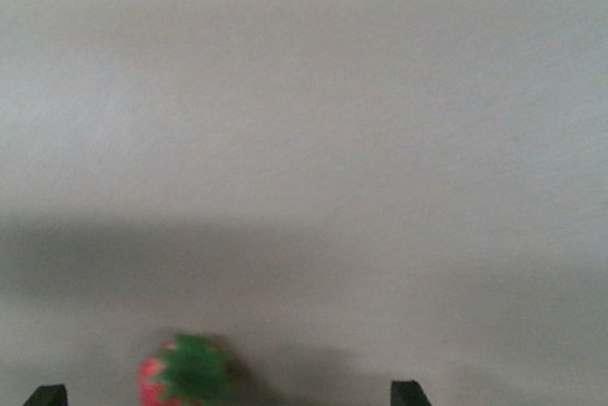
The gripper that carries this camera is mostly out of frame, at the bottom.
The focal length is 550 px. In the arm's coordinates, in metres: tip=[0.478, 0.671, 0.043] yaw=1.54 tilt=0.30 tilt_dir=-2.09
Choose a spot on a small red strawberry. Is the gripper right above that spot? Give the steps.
Small red strawberry: at (183, 379)
Where the gripper would land: (263, 356)
Offset right in the picture ≈ -0.024 m
Offset up in the picture ≈ -0.005 m
Picture right, in the arm's axes = (cos(yaw), sin(yaw)) = (cos(1.54), sin(1.54)) = (0.031, 1.000)
Picture up, in the arm's axes = (-sin(yaw), cos(yaw)) = (-1.000, 0.031)
Move = offset right * picture right + offset up * picture up = -0.024 * (0.031, 1.000) + (-0.005) * (-1.000, 0.031) = (0.004, -0.024) m
Target = tip + move = (0.478, 0.671) + (0.004, -0.024) = (0.482, 0.647) m
Length of the move = sqrt(0.004^2 + (-0.024)^2) = 0.024 m
Lined up (within 0.02 m)? 0.024 >= 0.02, so no
